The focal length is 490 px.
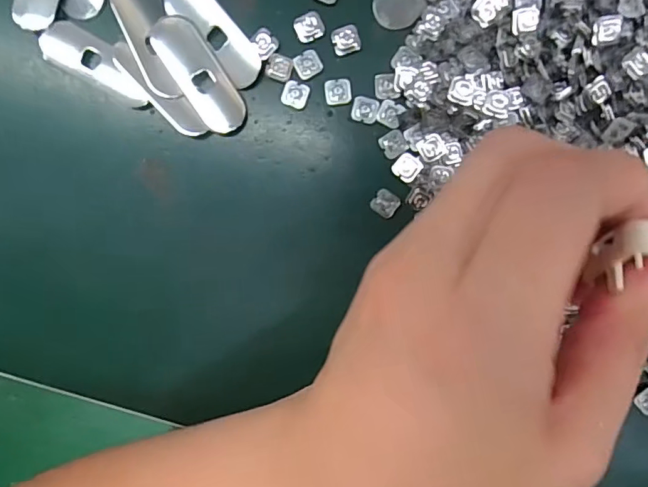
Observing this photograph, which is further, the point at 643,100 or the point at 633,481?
the point at 633,481

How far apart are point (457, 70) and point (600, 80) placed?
0.054 meters

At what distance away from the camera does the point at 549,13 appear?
187 millimetres

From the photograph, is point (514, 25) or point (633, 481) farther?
point (633, 481)

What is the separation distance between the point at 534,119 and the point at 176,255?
0.158 metres

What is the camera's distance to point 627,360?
0.116m

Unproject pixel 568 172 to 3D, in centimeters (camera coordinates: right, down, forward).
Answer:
(5.1, -1.5, 10.1)

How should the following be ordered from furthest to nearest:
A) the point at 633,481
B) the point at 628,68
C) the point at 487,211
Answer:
1. the point at 633,481
2. the point at 628,68
3. the point at 487,211

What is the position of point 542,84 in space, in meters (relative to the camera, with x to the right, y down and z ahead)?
(0.085, -0.062, 0.190)

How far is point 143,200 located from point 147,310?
0.158 ft

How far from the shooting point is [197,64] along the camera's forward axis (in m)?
0.199

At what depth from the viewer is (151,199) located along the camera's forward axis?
211mm

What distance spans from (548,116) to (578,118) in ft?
0.040

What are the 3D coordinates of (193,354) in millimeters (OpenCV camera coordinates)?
(-56, 48, 211)

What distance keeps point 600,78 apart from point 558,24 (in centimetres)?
2.6

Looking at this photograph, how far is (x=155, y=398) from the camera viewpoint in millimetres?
210

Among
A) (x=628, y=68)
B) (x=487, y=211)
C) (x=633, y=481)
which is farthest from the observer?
(x=633, y=481)

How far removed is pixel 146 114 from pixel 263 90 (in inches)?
1.97

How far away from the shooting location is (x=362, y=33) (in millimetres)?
198

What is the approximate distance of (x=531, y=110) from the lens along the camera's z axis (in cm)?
19.2

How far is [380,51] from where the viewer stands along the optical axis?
0.198 meters

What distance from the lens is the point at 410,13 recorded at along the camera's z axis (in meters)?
0.195
